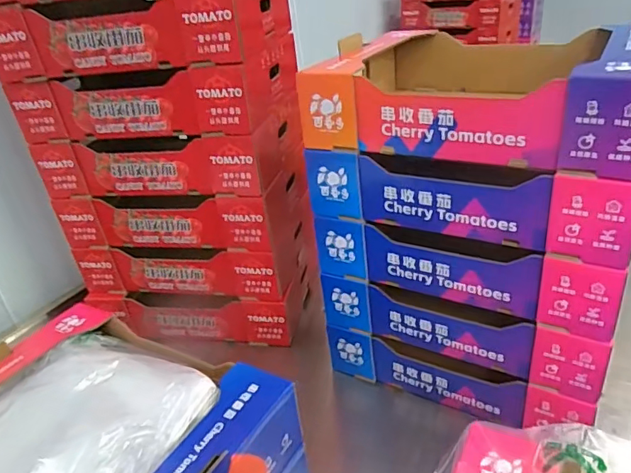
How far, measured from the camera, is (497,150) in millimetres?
547

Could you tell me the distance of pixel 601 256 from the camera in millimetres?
533

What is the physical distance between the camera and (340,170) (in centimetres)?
66.2

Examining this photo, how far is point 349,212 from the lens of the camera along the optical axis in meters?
0.69

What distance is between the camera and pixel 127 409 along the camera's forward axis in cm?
57.1

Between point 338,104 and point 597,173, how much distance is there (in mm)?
300

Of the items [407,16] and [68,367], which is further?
[407,16]

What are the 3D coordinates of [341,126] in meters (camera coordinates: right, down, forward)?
(0.034, -0.139, 0.632)

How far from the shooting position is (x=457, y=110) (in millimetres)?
550

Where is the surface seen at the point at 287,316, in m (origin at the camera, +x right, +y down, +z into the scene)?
(-0.050, 0.146, 0.919)

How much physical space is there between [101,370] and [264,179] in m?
0.37

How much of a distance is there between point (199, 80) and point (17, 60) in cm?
28.8

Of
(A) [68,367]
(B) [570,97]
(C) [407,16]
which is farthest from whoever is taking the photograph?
(C) [407,16]

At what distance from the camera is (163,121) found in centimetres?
77.0

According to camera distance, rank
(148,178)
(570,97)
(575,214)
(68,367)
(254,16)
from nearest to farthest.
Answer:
1. (570,97)
2. (575,214)
3. (68,367)
4. (254,16)
5. (148,178)

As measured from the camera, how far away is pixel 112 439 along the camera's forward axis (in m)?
0.48

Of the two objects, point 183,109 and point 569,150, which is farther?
point 183,109

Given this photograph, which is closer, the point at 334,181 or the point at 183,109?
the point at 334,181

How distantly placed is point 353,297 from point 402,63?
408 millimetres

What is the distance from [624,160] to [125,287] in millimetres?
853

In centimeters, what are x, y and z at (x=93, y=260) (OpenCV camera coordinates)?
(-42.4, 4.5, 97.0)

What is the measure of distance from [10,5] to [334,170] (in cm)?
51.3

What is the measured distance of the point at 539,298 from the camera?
0.60 metres
